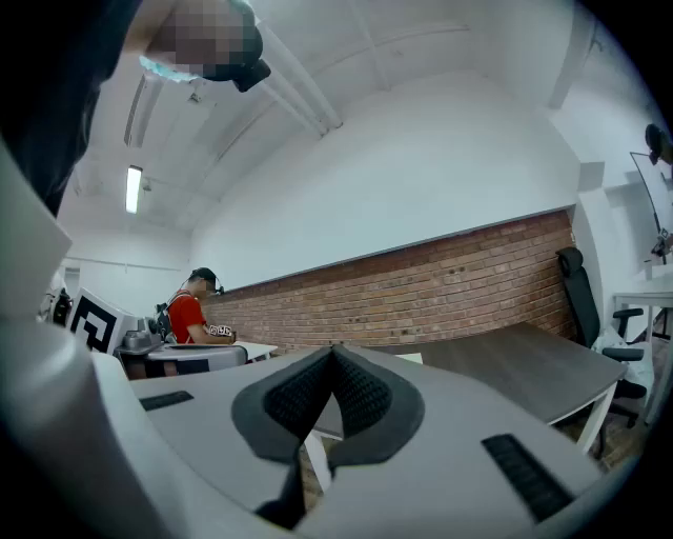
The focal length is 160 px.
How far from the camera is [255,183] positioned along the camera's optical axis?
1.903 meters

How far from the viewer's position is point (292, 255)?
140.5 centimetres

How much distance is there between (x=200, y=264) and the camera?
102.70 inches

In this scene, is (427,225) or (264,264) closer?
(427,225)

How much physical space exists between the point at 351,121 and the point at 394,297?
1.719 metres

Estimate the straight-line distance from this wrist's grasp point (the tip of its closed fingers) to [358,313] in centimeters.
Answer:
115.5

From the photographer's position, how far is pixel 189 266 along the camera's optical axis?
9.852ft

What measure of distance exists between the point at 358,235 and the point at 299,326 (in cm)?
101.0

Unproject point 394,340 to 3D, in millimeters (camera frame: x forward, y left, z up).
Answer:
(1048, -423, -539)

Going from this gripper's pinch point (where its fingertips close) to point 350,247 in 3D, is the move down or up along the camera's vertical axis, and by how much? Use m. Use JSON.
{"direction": "up", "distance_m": 0.184}

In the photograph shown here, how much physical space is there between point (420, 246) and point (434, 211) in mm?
266

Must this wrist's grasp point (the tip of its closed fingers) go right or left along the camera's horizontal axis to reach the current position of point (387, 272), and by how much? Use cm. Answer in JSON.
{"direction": "right", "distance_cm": 38.4}

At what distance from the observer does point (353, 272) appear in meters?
1.258

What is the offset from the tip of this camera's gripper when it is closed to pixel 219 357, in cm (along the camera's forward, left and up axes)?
(1.7, 10.9, -3.8)

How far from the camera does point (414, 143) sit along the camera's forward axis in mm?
976

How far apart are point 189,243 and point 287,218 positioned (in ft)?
12.111

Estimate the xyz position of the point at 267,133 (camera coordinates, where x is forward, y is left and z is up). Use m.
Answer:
(1.564, 0.863, 1.671)

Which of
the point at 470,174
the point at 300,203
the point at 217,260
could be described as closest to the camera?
the point at 470,174

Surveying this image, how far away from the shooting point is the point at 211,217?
255.3 cm

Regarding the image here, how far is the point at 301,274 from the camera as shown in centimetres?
150.4

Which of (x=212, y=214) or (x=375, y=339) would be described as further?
(x=212, y=214)

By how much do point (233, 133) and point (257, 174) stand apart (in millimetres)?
640

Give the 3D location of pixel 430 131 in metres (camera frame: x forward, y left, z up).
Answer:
(0.919, -0.745, 1.066)

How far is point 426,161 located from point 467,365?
1272 millimetres

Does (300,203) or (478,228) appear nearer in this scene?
(478,228)

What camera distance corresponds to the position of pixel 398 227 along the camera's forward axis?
0.999 m

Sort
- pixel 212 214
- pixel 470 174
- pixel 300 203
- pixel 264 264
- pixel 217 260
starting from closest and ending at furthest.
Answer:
1. pixel 470 174
2. pixel 300 203
3. pixel 264 264
4. pixel 217 260
5. pixel 212 214
